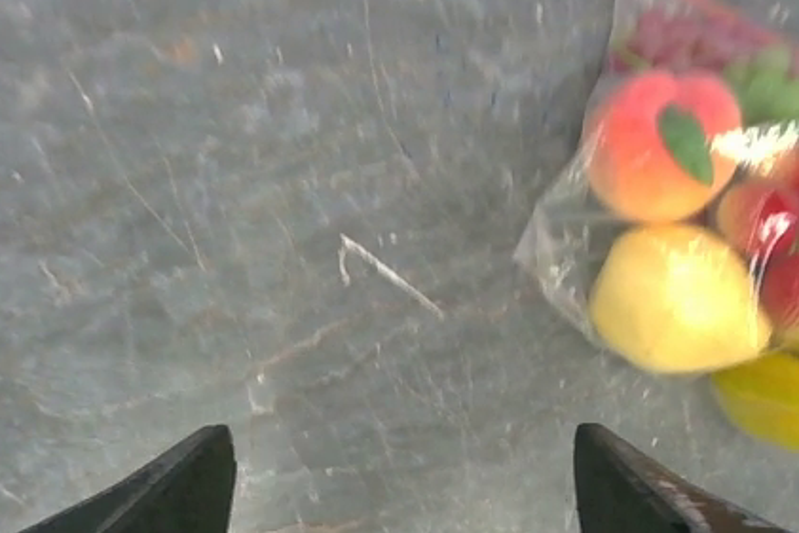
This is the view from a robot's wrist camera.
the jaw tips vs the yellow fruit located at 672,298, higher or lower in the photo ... lower
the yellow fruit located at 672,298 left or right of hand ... right
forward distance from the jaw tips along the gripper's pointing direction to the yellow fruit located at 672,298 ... 6.3 inches
